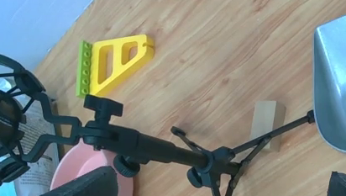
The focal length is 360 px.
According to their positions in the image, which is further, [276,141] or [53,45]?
[53,45]

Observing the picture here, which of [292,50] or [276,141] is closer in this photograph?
[276,141]

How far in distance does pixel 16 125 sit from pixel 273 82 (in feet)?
0.847

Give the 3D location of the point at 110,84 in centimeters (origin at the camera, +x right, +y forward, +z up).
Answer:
(-9.1, 57.5, 1.9)

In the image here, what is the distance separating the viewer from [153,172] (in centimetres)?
47.6

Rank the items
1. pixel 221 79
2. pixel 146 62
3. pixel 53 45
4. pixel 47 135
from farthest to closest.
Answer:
pixel 53 45
pixel 146 62
pixel 221 79
pixel 47 135

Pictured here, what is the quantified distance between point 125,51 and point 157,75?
3.08 inches

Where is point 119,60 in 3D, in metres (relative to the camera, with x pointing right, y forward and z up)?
(-0.077, 0.571, 0.055)

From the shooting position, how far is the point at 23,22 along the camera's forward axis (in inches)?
27.31

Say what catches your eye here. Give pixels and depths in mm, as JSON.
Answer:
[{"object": "microphone tripod", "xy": [218, 167], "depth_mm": 343}]

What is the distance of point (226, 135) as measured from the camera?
417 mm

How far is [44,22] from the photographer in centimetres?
70.7

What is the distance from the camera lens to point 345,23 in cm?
33.0

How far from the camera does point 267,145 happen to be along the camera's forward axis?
353 mm

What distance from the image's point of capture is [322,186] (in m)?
0.323

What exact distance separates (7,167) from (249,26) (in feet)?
1.013

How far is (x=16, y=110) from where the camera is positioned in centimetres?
26.2

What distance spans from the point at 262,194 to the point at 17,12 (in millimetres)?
532
